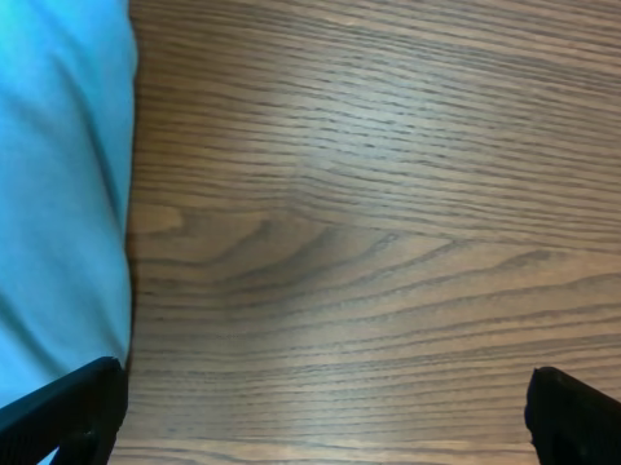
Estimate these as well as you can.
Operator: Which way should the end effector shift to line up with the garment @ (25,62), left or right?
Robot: Left.
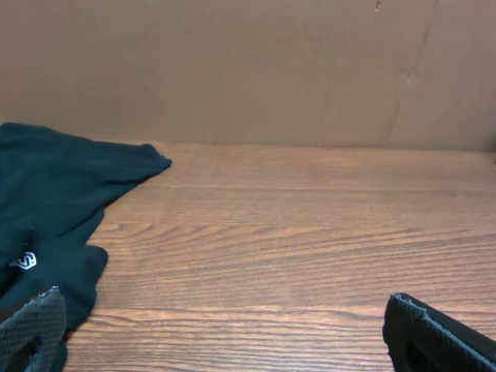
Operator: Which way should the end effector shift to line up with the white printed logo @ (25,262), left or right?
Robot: Left.
